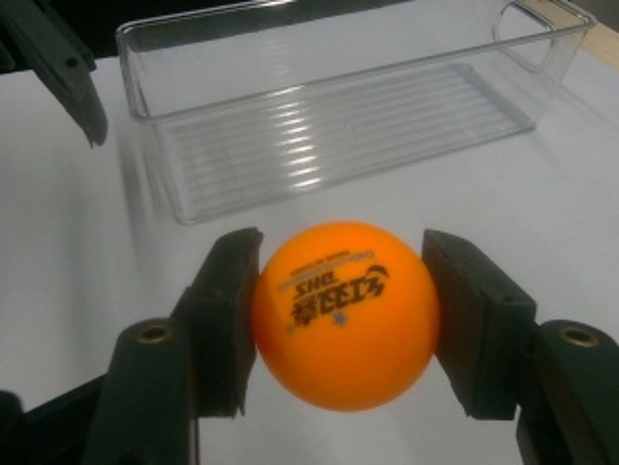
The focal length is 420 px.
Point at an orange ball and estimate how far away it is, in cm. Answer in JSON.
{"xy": [345, 312], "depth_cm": 6.4}
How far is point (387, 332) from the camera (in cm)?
6.5
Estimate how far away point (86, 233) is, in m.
0.237
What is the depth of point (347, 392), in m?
0.067
